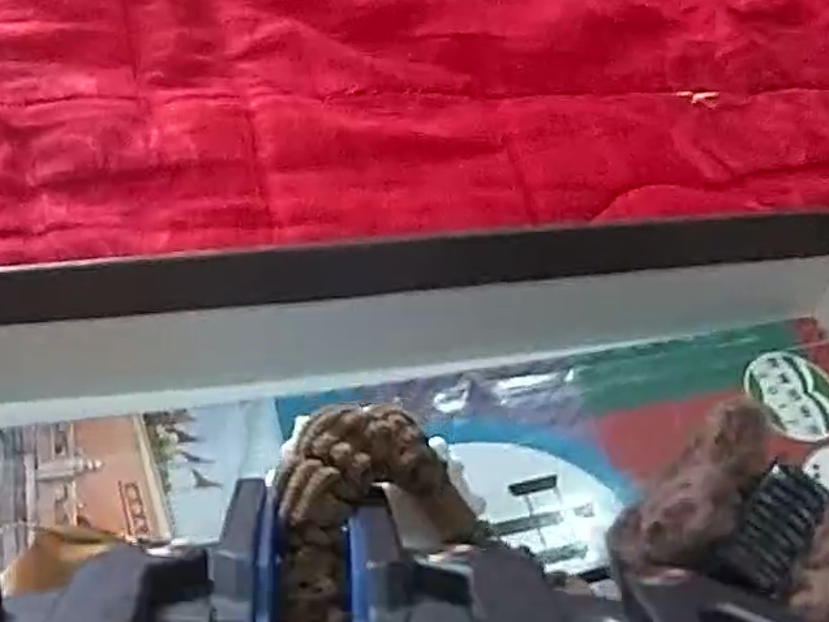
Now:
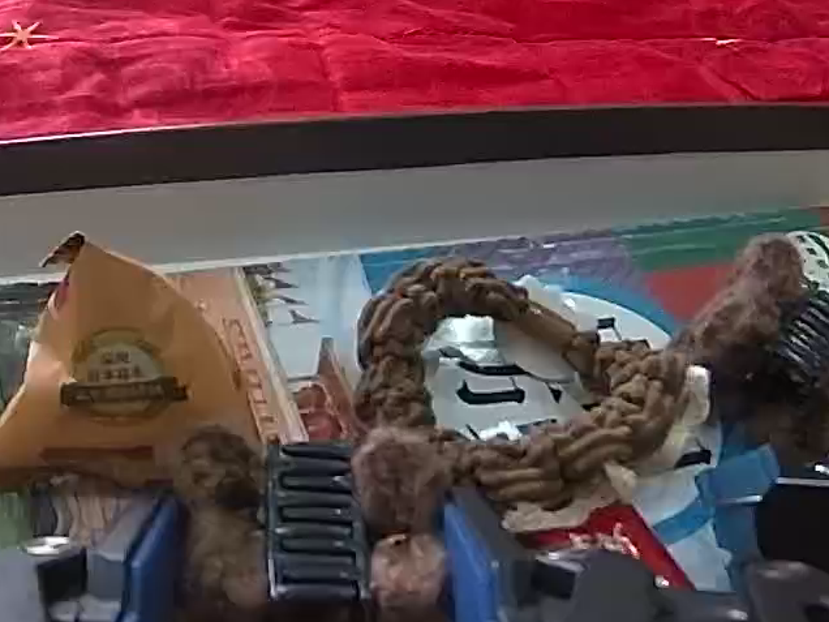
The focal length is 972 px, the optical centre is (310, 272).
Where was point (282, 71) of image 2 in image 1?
[206, 145]
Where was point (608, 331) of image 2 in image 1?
[548, 495]
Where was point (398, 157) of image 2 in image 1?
[318, 290]
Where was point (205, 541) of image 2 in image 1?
out of view
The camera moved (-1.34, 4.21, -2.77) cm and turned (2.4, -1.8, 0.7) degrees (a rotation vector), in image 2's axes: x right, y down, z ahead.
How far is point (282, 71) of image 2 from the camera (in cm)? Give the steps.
Same point in image 1: (206, 145)
Lens distortion: small
Corrected for the turn = (206, 145) rotated by (-2.4, 1.8, -0.7) degrees = (236, 188)
Parallax in y = 188 - 71 = 117 px
Pixels from centre = 188 - 272 = -84 px
Depth = (focal length * move down - pixels from centre * move ahead) / parallax = (972 * 4.21 - (-84) * (-2.77)) / 117 = (4092.12 - 232.68) / 117 = 3859.44 / 117 = 33.0 cm
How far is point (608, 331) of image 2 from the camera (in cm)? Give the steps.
Same point in image 1: (548, 495)
Lens distortion: too large to triangulate
Depth ≈ 22.9 cm
